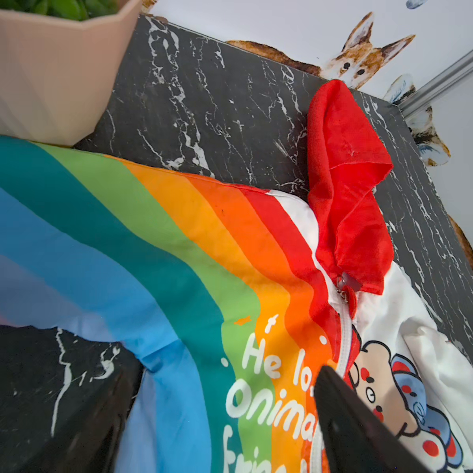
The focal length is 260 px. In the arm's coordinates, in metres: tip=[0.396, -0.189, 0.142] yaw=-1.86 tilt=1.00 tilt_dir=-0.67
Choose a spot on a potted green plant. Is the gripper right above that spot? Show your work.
Potted green plant: pixel (19, 67)
Where the gripper would land: (140, 369)
Error right in the picture ≈ -0.097 m
Error up in the picture ≈ 0.128 m
Picture right, in the arm's axes = (cos(yaw), sin(yaw)) = (cos(-1.86), sin(-1.86)) = (-0.285, -0.958)
Picture up, in the arm's axes = (-sin(yaw), cos(yaw)) = (0.958, -0.285)
Move = error right * picture right + error up * picture up = -0.097 * (-0.285, -0.958) + 0.128 * (0.958, -0.285) = (0.150, 0.056) m
New position = tip + move = (0.396, -0.189) + (0.150, 0.056) = (0.546, -0.133) m
Length of the move = sqrt(0.150^2 + 0.056^2) = 0.160 m
Lined up (within 0.02 m)? 0.160 >= 0.02, so no
